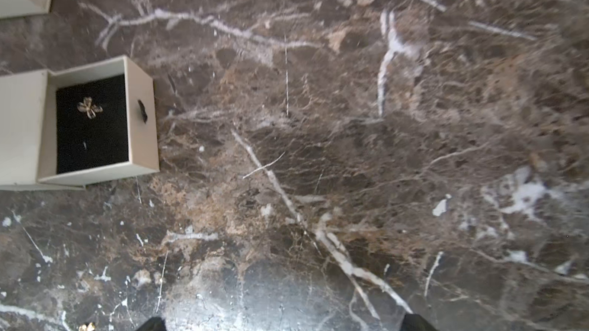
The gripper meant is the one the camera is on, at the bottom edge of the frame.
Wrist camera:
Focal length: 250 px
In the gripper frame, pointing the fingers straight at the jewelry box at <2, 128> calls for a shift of 21.1 centimetres to the left and 4.2 centimetres up.
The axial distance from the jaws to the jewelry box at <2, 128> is 11.9 centimetres.
